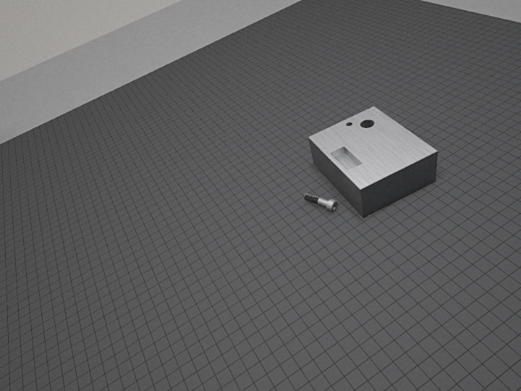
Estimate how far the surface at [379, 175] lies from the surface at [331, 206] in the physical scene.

6.8 cm

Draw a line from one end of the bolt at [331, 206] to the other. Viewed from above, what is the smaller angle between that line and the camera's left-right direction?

39 degrees

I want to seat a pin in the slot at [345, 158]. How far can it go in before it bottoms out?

1.0 cm

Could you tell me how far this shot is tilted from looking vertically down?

48 degrees

